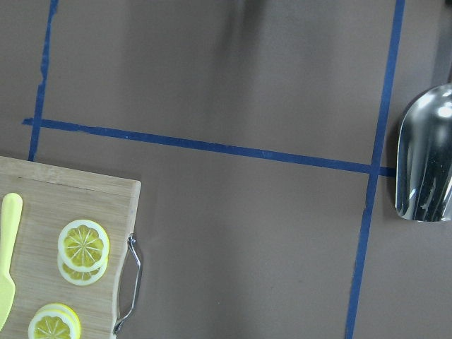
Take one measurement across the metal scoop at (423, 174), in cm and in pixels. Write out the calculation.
Real size ≈ 13.5 cm
Edge pixels: (423, 93), (423, 220)
Size in pixels = 220 - 93 = 127 px
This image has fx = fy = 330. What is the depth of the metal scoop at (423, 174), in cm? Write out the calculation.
Distance from the camera = focal length * real size / size in pixels = 330 * 13.5 / 127 = 35.1 cm
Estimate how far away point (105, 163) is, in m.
0.390
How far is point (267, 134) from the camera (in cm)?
37.8
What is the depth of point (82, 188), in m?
0.375
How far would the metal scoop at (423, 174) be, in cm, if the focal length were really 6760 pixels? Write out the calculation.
Distance from the camera = focal length * real size / size in pixels = 6760 * 13.5 / 127 = 718.6 cm
